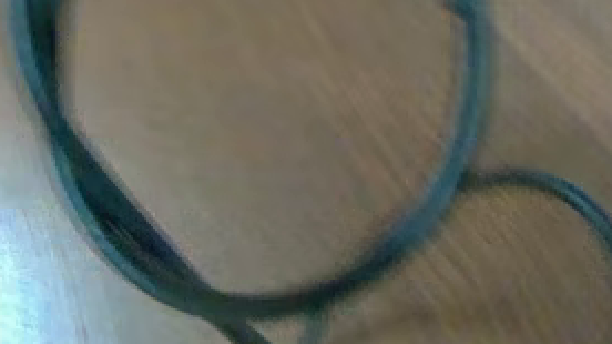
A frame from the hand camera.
From where this photo was taken, how far away is the surface at (x=579, y=329)?
A) 0.28m
B) 0.17m
Answer: A
From where this photo was taken, how far away is the surface at (x=298, y=87)?
A) 0.39m
B) 0.81m
C) 0.18m
Answer: A
From where this photo was taken, how far away is the surface at (x=553, y=14)?
A) 0.38m
B) 0.56m
Answer: A
From where this photo was taken, how far away is the surface at (x=426, y=289)?
A) 0.61m
B) 0.30m
Answer: B
From where this photo was taken, how far away is the surface at (x=355, y=320)?
A) 0.81m
B) 0.49m
C) 0.30m
D) 1.34m
Answer: C
From where this photo was taken, how far away is the surface at (x=74, y=318)?
A) 0.33m
B) 0.67m
Answer: A
Distance of the surface at (x=309, y=149) from the lens?
A) 0.76m
B) 0.08m
C) 0.36m
D) 0.17m
Answer: C
Measure the straight-line distance from the surface at (x=74, y=318) to the surface at (x=426, y=289).
A) 0.25m
B) 0.16m
Answer: B
